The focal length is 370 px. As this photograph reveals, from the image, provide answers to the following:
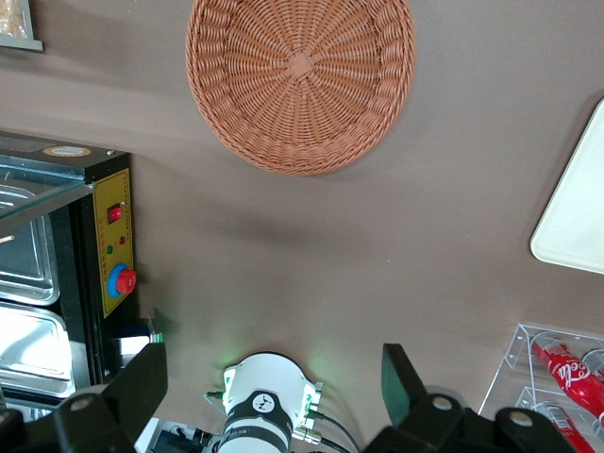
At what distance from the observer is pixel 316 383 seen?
751mm

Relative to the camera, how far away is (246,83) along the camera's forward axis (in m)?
0.527

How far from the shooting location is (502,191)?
56.1 cm

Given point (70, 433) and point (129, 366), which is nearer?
point (70, 433)

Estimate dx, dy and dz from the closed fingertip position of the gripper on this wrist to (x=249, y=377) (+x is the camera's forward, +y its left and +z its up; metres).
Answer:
(0.504, 0.088, -0.216)

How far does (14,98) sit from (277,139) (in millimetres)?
430

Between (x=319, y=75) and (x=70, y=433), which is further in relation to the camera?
(x=319, y=75)

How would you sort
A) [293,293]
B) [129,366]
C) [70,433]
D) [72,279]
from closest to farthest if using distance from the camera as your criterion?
[70,433]
[129,366]
[72,279]
[293,293]

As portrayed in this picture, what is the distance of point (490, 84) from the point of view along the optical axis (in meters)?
0.505

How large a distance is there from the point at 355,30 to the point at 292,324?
0.502 m

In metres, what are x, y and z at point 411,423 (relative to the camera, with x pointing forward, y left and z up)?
(0.096, -0.028, -0.050)

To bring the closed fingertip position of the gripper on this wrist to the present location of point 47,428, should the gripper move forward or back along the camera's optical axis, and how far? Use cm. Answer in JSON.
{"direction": "back", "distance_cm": 6.2}

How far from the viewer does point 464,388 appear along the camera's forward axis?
0.717m

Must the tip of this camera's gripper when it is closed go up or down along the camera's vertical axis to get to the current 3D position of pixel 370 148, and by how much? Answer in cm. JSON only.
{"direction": "up", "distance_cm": 16.7}

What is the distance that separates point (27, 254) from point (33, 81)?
0.890 feet

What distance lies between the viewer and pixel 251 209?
615 millimetres

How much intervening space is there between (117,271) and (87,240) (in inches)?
3.58

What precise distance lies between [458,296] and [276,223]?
0.342 metres

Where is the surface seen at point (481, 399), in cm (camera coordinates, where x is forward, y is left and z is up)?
(72.5, -35.3, -33.5)

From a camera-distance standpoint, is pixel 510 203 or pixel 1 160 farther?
pixel 510 203

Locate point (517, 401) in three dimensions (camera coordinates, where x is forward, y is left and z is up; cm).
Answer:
(71.1, -41.6, -33.3)

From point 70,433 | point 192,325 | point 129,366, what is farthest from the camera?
point 192,325

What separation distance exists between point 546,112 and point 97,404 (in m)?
0.611

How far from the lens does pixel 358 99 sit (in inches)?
20.53

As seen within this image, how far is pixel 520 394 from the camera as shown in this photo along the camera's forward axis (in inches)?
27.66

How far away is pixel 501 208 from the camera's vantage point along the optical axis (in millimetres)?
572

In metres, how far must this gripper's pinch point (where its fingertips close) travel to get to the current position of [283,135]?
0.435
